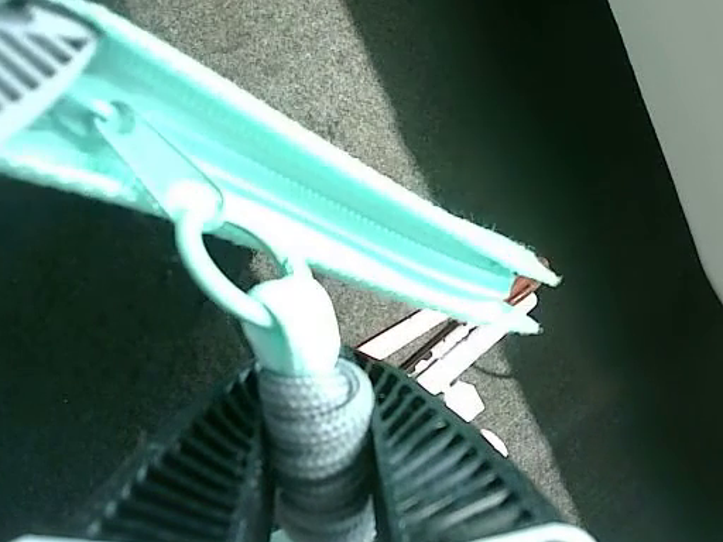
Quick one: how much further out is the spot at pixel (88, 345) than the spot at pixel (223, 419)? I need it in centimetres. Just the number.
17.8

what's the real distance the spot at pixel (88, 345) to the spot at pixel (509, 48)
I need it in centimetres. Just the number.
28.3

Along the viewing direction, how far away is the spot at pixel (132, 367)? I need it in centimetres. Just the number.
29.4

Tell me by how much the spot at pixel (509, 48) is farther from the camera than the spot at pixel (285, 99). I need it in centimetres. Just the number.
5.3

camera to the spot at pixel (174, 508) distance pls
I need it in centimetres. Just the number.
8.9

